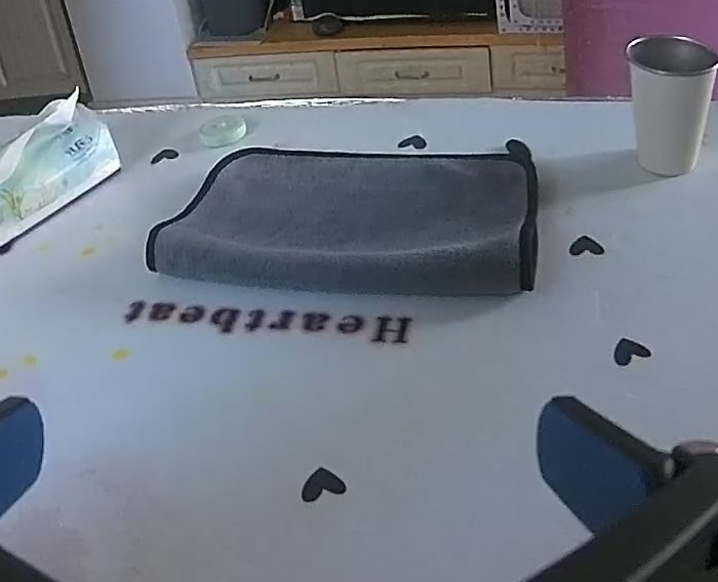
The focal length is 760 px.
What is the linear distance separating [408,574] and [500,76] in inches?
80.86

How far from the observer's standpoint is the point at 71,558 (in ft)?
1.317

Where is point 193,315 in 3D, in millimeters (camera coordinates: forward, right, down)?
(563, -123, 19)

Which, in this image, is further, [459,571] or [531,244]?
[531,244]

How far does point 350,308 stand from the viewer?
0.548 metres

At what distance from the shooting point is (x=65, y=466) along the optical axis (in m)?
0.458

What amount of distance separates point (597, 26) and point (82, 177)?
1.517 m

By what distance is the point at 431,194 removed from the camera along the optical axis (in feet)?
2.076

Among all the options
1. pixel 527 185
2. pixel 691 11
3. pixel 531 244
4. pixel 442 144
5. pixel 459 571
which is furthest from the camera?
pixel 691 11

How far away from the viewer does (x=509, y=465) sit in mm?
426

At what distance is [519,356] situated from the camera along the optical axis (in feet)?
1.613

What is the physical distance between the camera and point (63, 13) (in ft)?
7.839

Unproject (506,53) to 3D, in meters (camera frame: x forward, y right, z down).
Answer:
(2.182, 0.450, -0.701)

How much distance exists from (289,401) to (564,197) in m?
0.295

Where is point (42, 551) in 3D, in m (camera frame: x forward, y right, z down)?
(0.406, -0.183, 0.159)

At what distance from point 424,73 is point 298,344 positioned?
189.6cm

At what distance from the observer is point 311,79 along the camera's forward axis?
2367 millimetres

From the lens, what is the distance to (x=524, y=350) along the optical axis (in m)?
0.493

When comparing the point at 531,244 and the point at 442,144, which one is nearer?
the point at 531,244

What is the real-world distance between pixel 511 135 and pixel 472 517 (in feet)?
1.364

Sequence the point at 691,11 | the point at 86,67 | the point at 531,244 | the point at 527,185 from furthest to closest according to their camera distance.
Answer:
the point at 86,67 > the point at 691,11 > the point at 527,185 > the point at 531,244

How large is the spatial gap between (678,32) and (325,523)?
1.782 m
